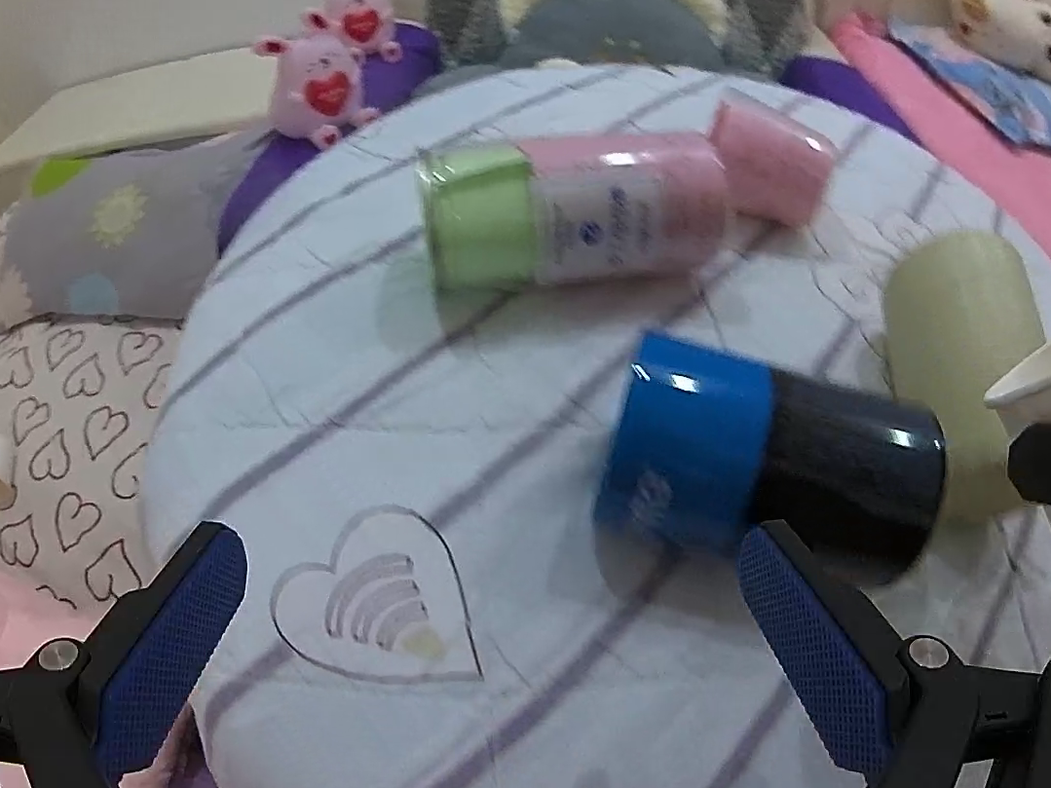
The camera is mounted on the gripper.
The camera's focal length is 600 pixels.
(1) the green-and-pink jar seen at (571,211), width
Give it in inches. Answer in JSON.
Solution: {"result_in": 2.4}
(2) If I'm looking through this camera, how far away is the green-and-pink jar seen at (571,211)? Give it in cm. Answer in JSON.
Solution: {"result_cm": 23.0}
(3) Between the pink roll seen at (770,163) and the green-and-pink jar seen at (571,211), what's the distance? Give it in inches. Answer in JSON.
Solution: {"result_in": 4.9}
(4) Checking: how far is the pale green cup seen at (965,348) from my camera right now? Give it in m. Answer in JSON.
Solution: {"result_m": 0.170}
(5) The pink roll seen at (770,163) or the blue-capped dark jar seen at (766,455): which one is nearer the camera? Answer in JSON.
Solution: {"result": "blue-capped dark jar"}
